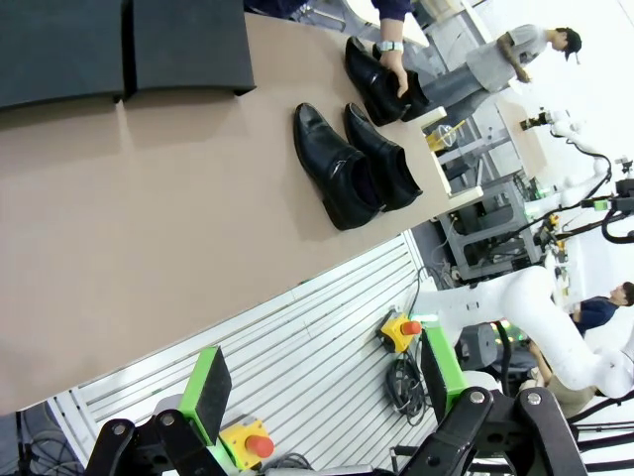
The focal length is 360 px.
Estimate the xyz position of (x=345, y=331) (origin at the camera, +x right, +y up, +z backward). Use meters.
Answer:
(0.064, -0.208, -0.835)

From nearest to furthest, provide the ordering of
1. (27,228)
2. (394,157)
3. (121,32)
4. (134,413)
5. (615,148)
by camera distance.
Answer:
1. (27,228)
2. (121,32)
3. (134,413)
4. (394,157)
5. (615,148)

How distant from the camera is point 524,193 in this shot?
253.3 centimetres

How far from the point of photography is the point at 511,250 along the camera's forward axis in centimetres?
255.1

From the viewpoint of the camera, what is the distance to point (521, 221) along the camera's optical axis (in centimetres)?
235.2

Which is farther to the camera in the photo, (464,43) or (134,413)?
(464,43)

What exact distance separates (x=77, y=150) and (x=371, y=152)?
1.929ft

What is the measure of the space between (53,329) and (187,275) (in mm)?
203

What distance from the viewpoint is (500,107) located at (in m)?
2.14

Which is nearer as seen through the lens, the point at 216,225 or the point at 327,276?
the point at 216,225

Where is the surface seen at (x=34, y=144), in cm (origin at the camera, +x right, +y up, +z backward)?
(-38.0, 13.4, -35.9)

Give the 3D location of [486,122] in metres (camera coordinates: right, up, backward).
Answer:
(1.886, 1.361, -3.559)

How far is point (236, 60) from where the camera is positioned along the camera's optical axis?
0.53 meters

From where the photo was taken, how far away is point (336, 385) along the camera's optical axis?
78.0cm

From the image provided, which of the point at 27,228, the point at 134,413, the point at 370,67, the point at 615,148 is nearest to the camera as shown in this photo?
the point at 27,228

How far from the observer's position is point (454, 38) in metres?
3.50

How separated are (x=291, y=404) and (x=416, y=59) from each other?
377.9 cm

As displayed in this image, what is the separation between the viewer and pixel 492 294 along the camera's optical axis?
835mm

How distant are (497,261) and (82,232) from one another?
2.84 meters

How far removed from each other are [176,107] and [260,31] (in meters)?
0.32

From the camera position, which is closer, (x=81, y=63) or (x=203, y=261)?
(x=81, y=63)

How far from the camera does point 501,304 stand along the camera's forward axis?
79.9 cm

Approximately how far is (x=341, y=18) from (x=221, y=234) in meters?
2.61
